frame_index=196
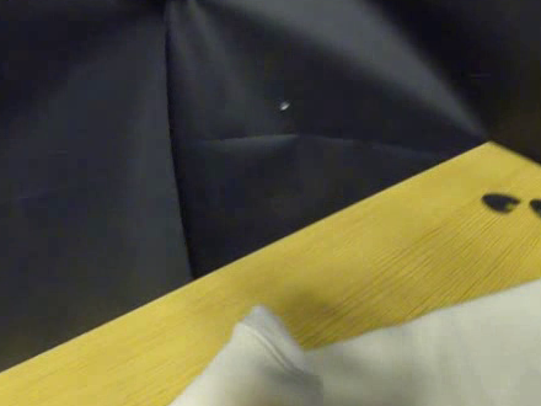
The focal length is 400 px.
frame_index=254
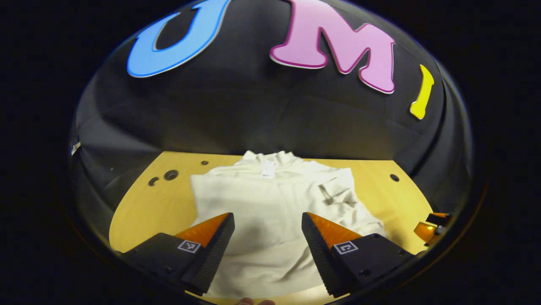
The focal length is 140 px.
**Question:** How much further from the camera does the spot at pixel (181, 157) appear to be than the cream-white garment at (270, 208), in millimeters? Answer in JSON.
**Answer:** {"answer_mm": 131}

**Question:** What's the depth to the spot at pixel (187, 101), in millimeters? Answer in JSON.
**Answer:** {"answer_mm": 269}

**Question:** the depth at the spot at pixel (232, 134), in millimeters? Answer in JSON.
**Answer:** {"answer_mm": 370}

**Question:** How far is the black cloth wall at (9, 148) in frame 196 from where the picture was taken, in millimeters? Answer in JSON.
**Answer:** {"answer_mm": 436}

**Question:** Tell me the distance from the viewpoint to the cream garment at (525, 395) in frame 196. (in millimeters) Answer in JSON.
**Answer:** {"answer_mm": 159}

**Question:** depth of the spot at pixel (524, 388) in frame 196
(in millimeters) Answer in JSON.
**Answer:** {"answer_mm": 164}

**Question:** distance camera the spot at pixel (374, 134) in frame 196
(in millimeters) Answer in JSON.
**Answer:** {"answer_mm": 513}

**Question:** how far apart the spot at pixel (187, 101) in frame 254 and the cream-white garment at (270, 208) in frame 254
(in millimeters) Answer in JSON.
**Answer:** {"answer_mm": 355}

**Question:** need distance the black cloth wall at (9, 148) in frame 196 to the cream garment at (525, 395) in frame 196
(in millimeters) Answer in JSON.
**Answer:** {"answer_mm": 598}

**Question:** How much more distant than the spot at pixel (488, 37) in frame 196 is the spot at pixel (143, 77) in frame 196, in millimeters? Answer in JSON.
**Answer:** {"answer_mm": 115}

